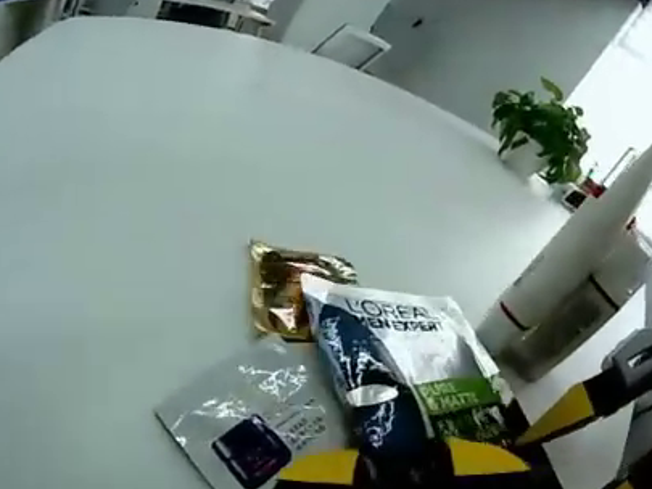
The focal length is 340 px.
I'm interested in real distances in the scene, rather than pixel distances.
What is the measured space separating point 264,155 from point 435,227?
6.70 inches

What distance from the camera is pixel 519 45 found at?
2.15m

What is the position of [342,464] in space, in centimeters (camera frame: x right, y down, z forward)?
(0.2, 6.4, 8.6)

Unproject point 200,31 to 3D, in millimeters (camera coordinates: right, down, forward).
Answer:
(-353, -546, 710)

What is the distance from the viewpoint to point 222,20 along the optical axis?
2.55 meters

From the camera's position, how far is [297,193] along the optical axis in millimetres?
254

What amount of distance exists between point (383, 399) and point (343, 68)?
1.08 meters

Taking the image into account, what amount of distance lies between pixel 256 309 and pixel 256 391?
0.137 ft

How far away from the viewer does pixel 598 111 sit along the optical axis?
1783mm

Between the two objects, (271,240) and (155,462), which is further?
(271,240)

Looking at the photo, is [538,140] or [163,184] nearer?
[163,184]

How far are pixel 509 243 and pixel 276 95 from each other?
1.202 feet

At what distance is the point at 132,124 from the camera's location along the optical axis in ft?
0.80

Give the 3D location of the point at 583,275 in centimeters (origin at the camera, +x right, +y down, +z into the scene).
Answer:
(14.1, 1.4, 14.9)

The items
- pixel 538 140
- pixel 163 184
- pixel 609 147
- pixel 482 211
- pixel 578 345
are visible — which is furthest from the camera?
pixel 609 147

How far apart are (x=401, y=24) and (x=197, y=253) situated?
368.8 centimetres

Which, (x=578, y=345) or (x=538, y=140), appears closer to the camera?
(x=578, y=345)

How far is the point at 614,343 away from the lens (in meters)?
0.31

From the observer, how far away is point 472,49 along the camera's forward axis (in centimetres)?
245.9

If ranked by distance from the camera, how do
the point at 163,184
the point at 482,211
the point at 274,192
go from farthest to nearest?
1. the point at 482,211
2. the point at 274,192
3. the point at 163,184

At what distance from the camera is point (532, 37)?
205.8 cm

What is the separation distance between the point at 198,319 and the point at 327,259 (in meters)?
0.09

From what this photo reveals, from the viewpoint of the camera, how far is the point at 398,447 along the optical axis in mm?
114
